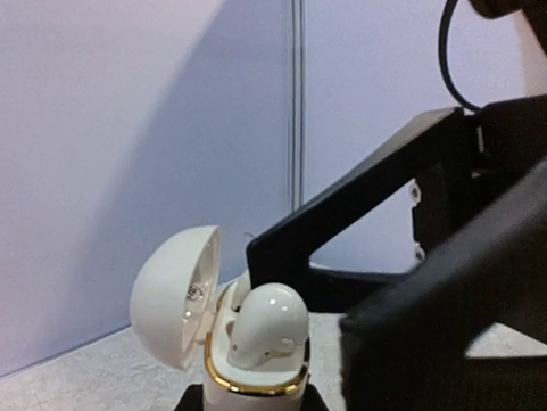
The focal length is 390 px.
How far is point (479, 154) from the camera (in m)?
0.100
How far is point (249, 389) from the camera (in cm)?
6.7
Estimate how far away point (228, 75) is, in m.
0.769
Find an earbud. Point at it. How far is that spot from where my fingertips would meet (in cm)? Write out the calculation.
Where the fingertips would meet: pixel (250, 402), depth ≈ 9.3 cm
Earbud: pixel (271, 326), depth ≈ 7.2 cm
Forward = object depth - fingertip depth = 7.2 - 9.3 = -2.1 cm
Right of the fingertips ≈ 0.4 cm
Down from the fingertips ≈ -2.9 cm
Distance = √(forward² + right² + down²) = √((-2.1)² + 0.4² + (-2.9)²) = 3.6 cm
